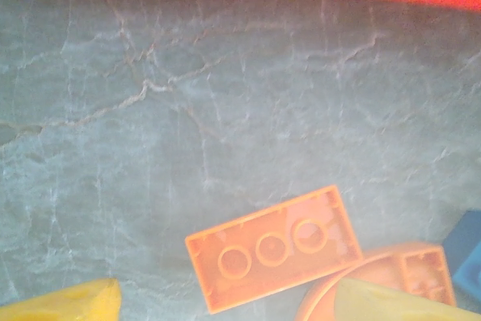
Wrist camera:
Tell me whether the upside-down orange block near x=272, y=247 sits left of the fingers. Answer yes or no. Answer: no
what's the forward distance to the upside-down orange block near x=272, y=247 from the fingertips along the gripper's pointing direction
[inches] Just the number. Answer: 1.3
